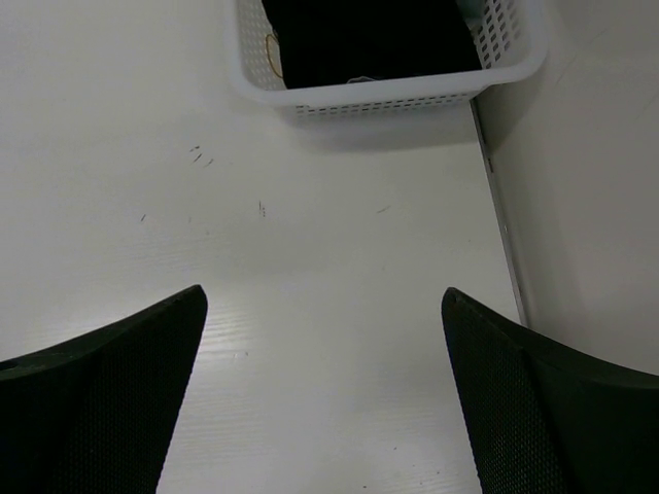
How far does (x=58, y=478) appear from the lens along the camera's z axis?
0.074 metres

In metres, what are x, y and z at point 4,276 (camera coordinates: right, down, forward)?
(-0.320, 0.031, 0.383)

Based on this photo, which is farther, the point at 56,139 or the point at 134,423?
the point at 56,139

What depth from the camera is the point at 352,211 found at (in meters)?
0.402

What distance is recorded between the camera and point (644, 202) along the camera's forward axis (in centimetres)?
25.5

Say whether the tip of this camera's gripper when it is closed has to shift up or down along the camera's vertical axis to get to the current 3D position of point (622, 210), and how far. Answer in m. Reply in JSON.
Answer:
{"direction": "up", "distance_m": 0.042}

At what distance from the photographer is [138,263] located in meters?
0.388

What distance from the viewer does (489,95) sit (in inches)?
17.28

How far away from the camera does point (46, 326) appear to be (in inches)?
14.68

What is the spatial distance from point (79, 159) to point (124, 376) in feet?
1.327

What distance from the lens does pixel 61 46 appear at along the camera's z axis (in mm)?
444

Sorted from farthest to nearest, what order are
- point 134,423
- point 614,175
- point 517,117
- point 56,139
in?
1. point 56,139
2. point 517,117
3. point 614,175
4. point 134,423

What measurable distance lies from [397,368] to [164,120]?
0.345 metres

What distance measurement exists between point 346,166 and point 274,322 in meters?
0.171

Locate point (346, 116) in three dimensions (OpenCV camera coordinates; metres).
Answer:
(0.008, -0.134, 0.426)

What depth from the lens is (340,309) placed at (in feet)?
1.245

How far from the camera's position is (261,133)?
1.380 feet

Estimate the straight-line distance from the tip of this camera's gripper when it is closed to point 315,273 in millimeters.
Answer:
239

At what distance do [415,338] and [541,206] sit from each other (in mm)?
168

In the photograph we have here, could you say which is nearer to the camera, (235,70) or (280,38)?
(235,70)

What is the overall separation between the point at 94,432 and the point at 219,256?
0.316 metres

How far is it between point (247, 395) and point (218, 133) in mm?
262

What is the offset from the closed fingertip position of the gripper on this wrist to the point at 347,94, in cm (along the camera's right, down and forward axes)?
(1.3, -13.8, 17.1)

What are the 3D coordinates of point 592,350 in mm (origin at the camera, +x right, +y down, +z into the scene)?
(206, 87, 325)

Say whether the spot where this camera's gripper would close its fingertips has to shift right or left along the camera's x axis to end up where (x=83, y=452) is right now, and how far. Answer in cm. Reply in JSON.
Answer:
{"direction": "left", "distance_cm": 4.4}

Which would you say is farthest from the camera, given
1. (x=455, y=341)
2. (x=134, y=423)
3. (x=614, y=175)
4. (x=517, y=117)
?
(x=517, y=117)

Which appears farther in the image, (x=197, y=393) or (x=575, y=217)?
(x=197, y=393)
